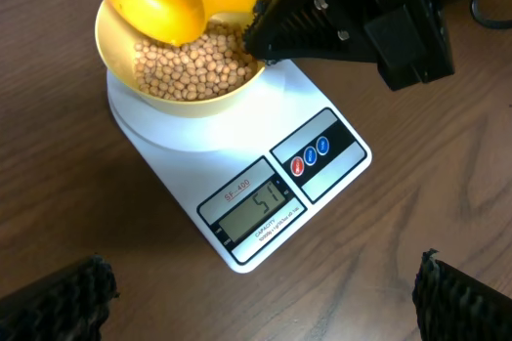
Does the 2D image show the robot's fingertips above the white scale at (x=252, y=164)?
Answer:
no
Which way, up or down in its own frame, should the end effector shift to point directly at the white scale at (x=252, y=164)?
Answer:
down
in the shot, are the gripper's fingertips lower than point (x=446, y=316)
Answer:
no
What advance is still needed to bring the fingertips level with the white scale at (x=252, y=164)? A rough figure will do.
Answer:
~16 centimeters
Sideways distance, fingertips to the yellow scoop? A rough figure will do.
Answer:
7 centimeters to the left
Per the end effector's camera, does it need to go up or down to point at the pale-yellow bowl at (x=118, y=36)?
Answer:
up
